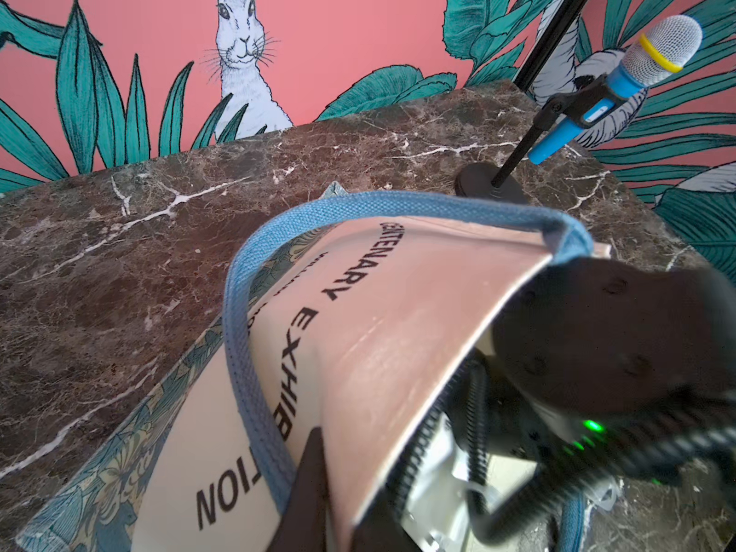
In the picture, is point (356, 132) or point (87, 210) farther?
point (356, 132)

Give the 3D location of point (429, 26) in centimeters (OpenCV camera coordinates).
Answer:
(10.2, -39.9, 53.1)

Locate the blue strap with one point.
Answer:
[237,335]

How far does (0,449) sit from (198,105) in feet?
1.370

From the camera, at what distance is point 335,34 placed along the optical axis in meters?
0.447

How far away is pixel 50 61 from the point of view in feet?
0.947

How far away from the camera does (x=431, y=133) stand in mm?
593

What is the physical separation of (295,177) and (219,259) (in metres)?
0.171

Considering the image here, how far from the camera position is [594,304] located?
10.6cm

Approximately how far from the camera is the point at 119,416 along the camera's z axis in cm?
28.1

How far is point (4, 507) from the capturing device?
0.233 m

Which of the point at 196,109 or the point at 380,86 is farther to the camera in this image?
the point at 380,86

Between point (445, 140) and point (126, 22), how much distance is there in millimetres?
498

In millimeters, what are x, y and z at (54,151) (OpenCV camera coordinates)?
(-402, -150, 350)

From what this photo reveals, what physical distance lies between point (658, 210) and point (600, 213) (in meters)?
0.194

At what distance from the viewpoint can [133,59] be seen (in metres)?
0.330

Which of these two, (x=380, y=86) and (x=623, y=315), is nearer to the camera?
(x=623, y=315)

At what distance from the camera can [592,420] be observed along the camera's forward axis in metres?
0.094
